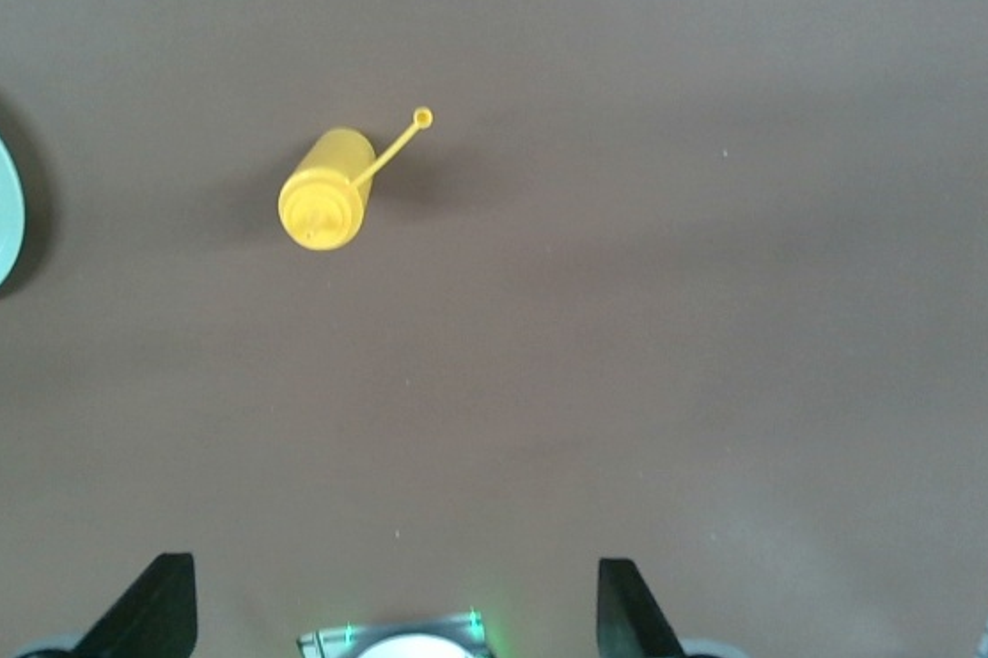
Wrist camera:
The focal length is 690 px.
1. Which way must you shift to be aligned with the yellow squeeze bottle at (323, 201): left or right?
left
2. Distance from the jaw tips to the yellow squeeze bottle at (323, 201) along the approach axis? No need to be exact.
22 centimeters
